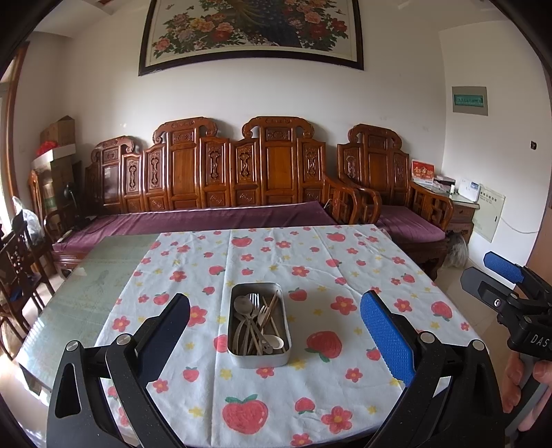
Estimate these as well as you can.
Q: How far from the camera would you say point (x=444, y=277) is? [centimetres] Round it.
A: Roughly 131 centimeters.
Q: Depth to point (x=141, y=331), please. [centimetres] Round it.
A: Maybe 7 centimeters.
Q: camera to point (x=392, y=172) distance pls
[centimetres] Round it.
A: Roughly 153 centimeters from the viewpoint.
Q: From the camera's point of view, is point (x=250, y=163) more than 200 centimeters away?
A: no
